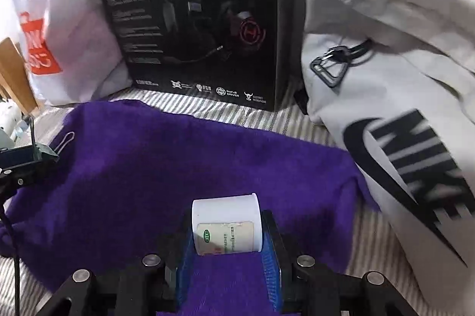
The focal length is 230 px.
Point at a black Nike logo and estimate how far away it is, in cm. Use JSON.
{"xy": [421, 204], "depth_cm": 11.5}
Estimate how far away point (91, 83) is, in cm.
28.9
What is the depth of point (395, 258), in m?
0.16
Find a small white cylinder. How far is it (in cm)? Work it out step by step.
Position in the image: (227, 224)
Edge pixels: (193, 229), (261, 222)
Size in pixels = sqrt((261 - 193)^2 + (229 - 222)^2) = 68 px
Physical size ≈ 2.9 cm
Distance from the camera = focal length * physical size / size in pixels = 230 * 2.9 / 68 = 9.8 cm
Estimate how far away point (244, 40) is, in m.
0.21
